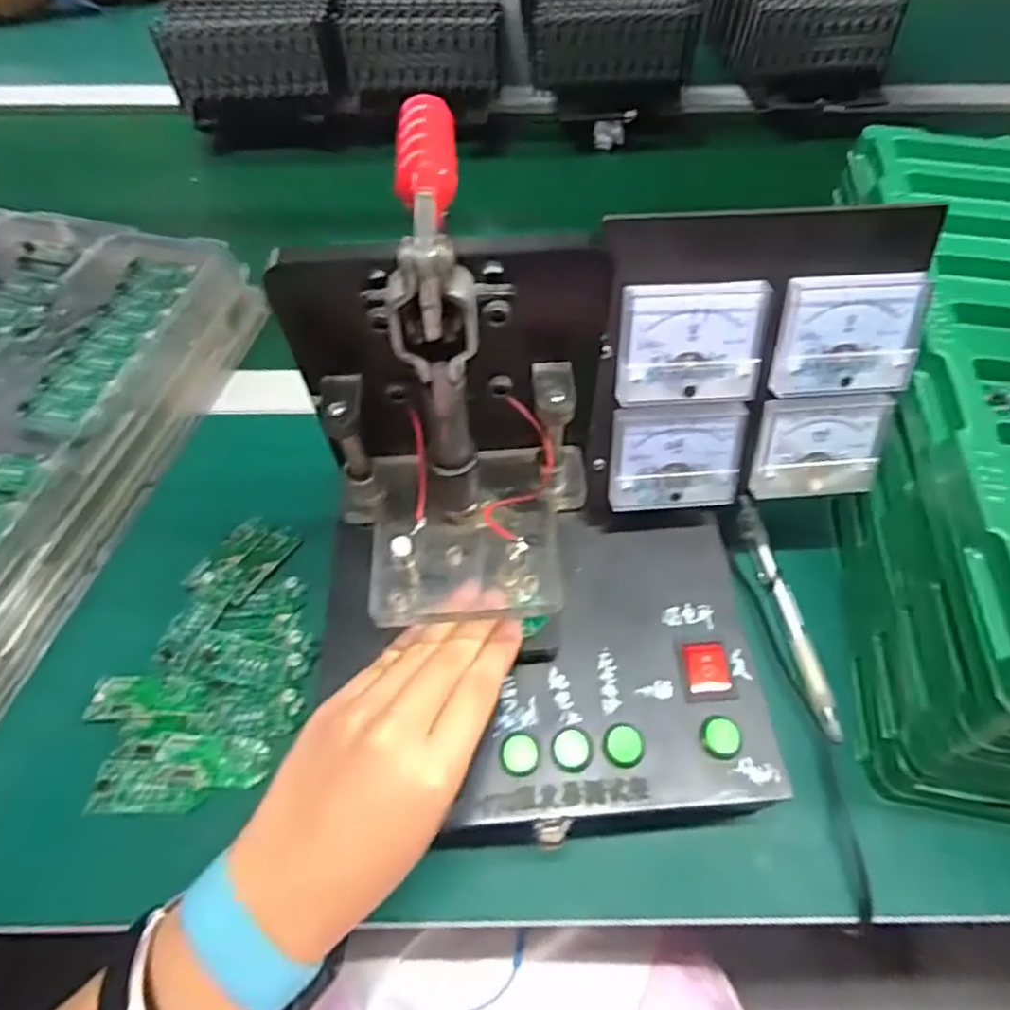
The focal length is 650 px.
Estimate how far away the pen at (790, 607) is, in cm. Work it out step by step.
Opposite edges: (739, 497), (840, 742)
Physical size across the line of sight ≈ 15.8 cm
Size in pixels = sqrt((840 - 739)^2 + (742 - 497)^2) = 265 px
Distance from the camera = focal length * physical size / size in pixels = 650 * 15.8 / 265 = 38.8 cm
